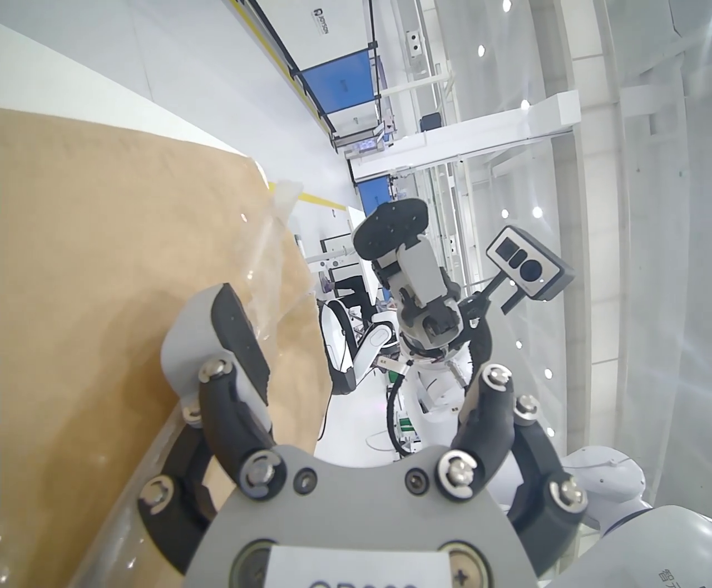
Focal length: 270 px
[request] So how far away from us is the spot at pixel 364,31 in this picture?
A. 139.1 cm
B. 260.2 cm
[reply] B
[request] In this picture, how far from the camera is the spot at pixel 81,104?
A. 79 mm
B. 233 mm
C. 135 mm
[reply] B
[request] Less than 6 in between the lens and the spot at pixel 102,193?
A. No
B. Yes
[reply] B
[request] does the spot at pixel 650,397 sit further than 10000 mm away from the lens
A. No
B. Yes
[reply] A
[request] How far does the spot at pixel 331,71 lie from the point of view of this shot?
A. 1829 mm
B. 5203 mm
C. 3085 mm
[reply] C
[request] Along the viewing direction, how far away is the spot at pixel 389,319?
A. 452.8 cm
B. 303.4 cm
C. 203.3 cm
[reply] C
